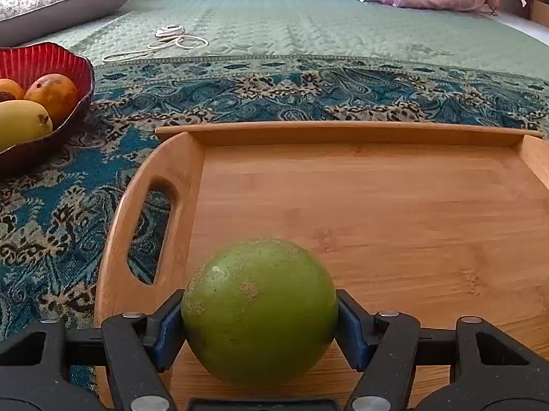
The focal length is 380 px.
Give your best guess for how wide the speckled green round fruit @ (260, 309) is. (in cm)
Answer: I'd put it at 5.3 cm.
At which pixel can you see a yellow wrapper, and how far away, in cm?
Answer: I can't spot any yellow wrapper.
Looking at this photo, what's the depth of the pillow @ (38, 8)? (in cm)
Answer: It's about 90.3 cm away.
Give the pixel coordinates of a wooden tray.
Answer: (392, 215)
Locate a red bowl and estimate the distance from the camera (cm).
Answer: (7, 64), 38.0 cm
